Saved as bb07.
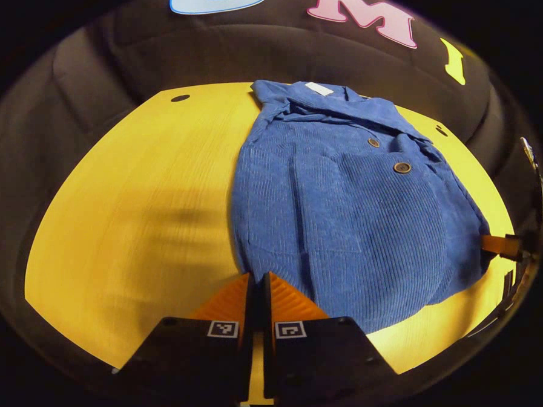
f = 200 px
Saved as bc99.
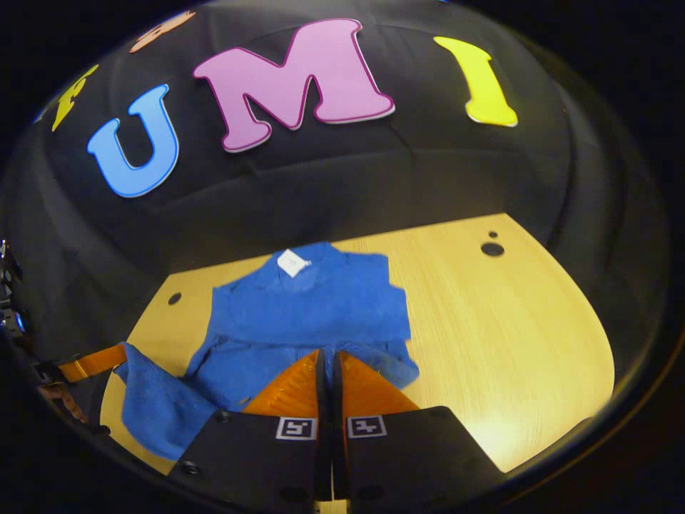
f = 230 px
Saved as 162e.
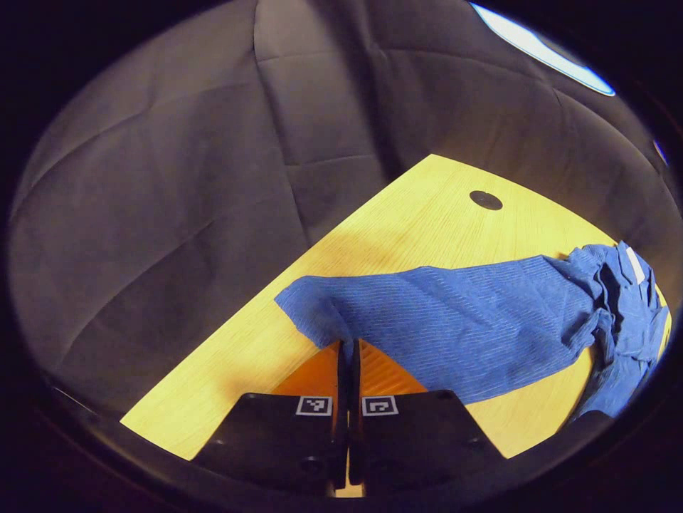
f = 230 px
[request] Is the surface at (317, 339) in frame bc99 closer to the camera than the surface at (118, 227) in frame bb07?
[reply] nope
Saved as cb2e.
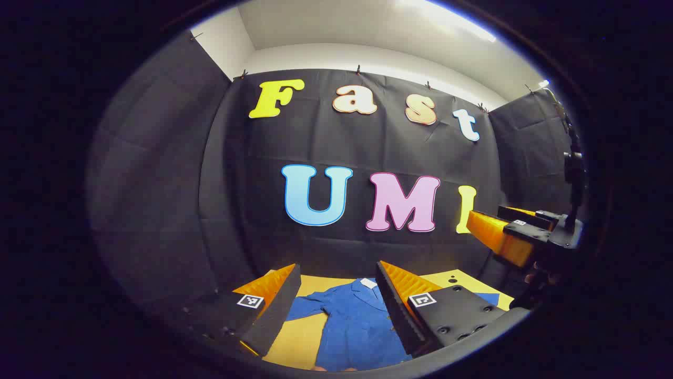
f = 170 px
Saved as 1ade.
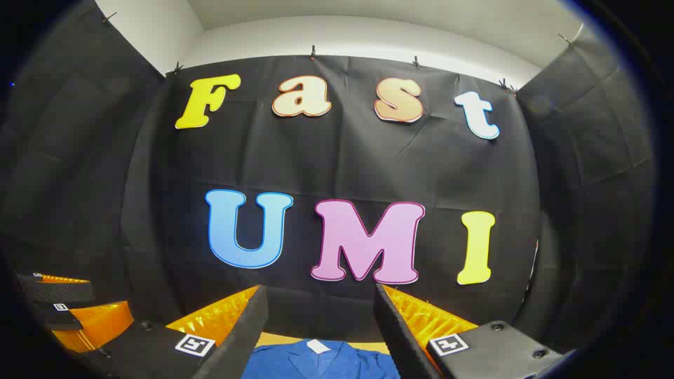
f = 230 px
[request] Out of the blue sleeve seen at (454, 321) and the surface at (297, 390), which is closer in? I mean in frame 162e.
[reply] surface at (297, 390)
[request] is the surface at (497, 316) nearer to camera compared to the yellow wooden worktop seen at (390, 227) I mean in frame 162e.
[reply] yep
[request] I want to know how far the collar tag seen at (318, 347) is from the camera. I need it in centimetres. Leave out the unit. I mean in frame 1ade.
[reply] 59.3
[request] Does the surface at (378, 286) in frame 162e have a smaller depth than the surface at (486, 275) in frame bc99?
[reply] yep
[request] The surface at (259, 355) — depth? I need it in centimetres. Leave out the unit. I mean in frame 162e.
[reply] 16.6
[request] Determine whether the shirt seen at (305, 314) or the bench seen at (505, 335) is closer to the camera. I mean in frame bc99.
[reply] bench
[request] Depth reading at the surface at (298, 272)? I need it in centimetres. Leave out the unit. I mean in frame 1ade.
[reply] 69.7
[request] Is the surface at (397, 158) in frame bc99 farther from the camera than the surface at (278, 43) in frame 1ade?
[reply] nope
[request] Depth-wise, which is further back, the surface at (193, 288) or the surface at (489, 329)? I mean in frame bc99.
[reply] surface at (193, 288)
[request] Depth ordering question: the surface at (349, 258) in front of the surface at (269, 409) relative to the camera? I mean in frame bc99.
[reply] nope
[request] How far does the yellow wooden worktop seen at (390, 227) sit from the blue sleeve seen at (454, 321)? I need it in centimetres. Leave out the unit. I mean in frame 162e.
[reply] 15.9
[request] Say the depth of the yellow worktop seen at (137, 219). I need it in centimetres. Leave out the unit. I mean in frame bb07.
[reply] 19.2
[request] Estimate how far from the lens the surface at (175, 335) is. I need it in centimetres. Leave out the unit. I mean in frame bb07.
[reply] 5.8
